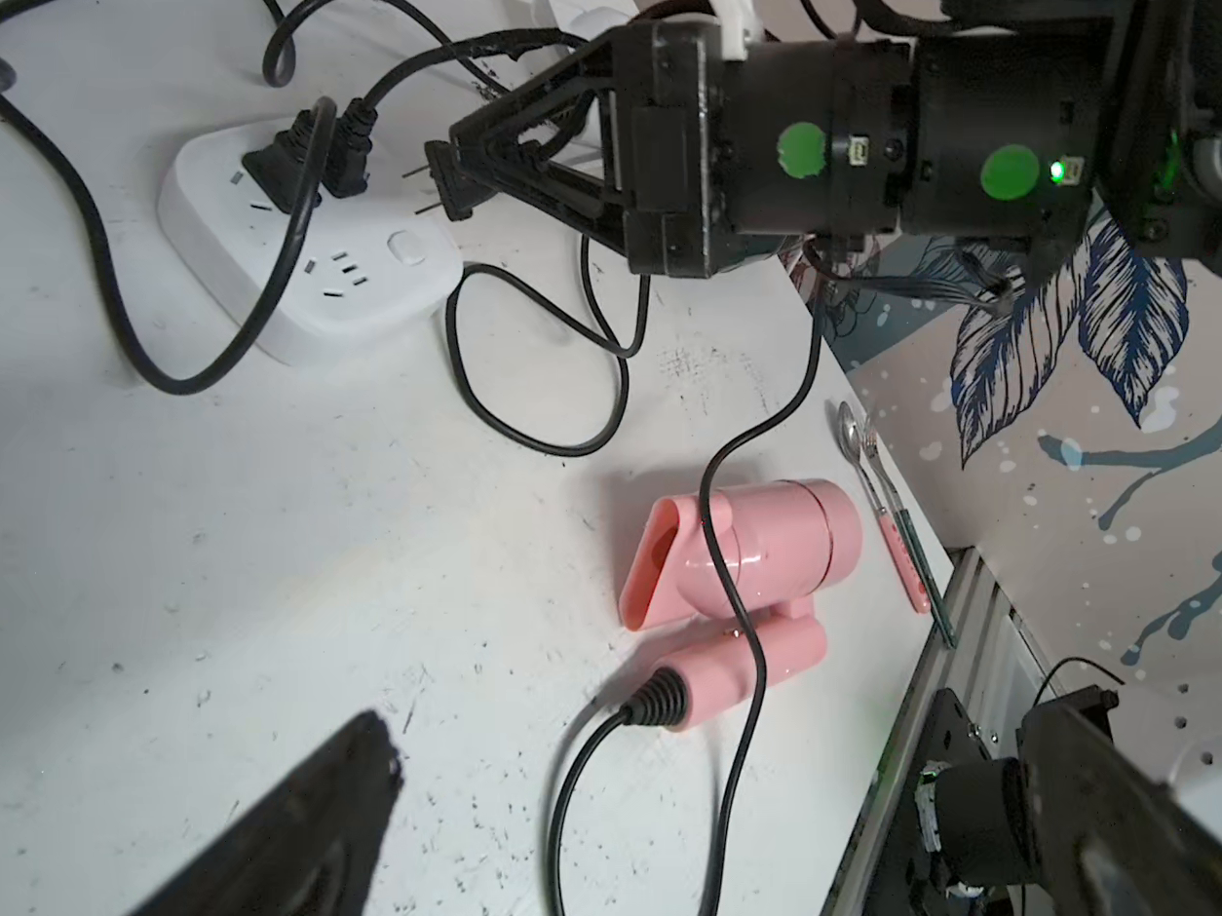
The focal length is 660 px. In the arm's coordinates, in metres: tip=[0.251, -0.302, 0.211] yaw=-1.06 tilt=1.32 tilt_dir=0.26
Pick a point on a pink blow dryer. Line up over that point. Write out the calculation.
Pink blow dryer: pixel (787, 525)
Where the gripper would land: (255, 888)
Error right in the image ~ 0.185 m
Error up in the image ~ 0.163 m
Image right, in the arm's axes = (cos(yaw), sin(yaw)) = (cos(-1.06), sin(-1.06)) = (0.489, -0.872)
Image up, in the arm's axes = (-sin(yaw), cos(yaw)) = (0.872, 0.489)
Move = error right * image right + error up * image up = 0.185 * (0.489, -0.872) + 0.163 * (0.872, 0.489) = (0.233, -0.082) m
New position = tip + move = (0.251, -0.302) + (0.233, -0.082) = (0.484, -0.384) m
Distance to move = sqrt(0.233**2 + (-0.082)**2) = 0.247 m
Lined up before moving (within 0.02 m)? 0.247 >= 0.02, so no
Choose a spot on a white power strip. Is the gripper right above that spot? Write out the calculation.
White power strip: pixel (378, 266)
Where the gripper would land: (255, 888)
Error right in the image ~ -0.050 m, after correcting for the viewing angle (in raw pixels, the point is right of the landing spot)
Error up in the image ~ 0.203 m
Image right, in the arm's axes = (cos(yaw), sin(yaw)) = (cos(-1.06), sin(-1.06)) = (0.489, -0.872)
Image up, in the arm's axes = (-sin(yaw), cos(yaw)) = (0.872, 0.489)
Move = error right * image right + error up * image up = -0.050 * (0.489, -0.872) + 0.203 * (0.872, 0.489) = (0.153, 0.143) m
New position = tip + move = (0.251, -0.302) + (0.153, 0.143) = (0.404, -0.159) m
Distance to move = sqrt(0.153**2 + 0.143**2) = 0.209 m
Lined up (within 0.02 m)? 0.209 >= 0.02, so no
